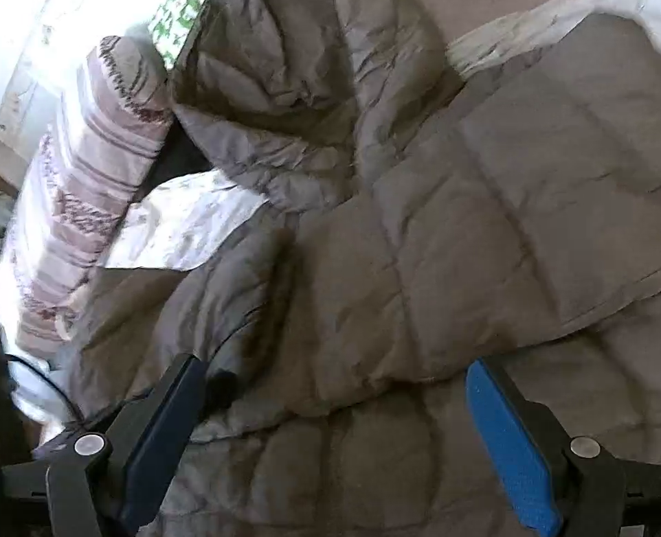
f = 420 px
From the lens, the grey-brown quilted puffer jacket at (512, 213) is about 18.9cm away.
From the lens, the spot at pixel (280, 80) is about 40.3cm away.
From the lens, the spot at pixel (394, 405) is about 21.5cm away.
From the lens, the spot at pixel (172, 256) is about 62.1cm away.
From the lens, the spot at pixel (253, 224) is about 45.8cm away.
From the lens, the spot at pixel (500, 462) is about 8.7cm away.
